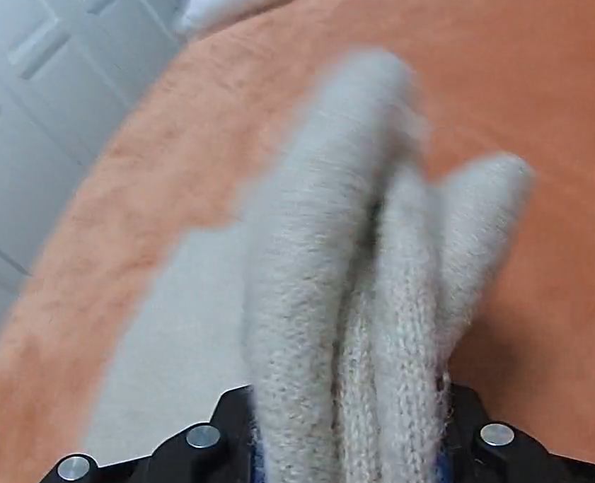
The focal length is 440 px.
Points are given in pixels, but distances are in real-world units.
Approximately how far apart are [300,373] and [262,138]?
386mm

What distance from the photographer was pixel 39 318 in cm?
49.0

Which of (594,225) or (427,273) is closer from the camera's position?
(427,273)

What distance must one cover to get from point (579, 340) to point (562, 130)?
0.498 ft

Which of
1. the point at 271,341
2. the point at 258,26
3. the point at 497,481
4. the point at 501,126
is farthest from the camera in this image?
the point at 258,26

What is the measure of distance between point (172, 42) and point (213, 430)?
193.1 centimetres

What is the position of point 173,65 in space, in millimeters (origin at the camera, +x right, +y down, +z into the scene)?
(-291, -398, 922)

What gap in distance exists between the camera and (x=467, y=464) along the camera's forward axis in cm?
7.2

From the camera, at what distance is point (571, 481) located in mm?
63

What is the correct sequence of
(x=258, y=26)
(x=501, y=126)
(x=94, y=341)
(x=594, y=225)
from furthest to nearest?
(x=258, y=26) > (x=94, y=341) > (x=501, y=126) > (x=594, y=225)

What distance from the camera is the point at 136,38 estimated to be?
1.549m

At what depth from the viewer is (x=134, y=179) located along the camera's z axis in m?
0.579

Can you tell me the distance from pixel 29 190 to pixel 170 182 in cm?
92.1

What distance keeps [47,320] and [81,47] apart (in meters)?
1.255

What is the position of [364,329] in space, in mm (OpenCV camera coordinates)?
(14, 19, 94)

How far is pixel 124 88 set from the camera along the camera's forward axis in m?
1.497

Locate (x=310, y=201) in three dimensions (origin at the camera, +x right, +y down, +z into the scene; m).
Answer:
(0.003, -0.009, 0.099)

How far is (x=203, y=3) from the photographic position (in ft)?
2.956

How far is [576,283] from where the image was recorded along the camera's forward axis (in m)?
0.186

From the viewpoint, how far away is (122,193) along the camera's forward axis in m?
0.571

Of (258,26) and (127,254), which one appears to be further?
(258,26)

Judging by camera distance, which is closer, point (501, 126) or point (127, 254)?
point (501, 126)

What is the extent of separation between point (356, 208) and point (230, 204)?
0.307 meters
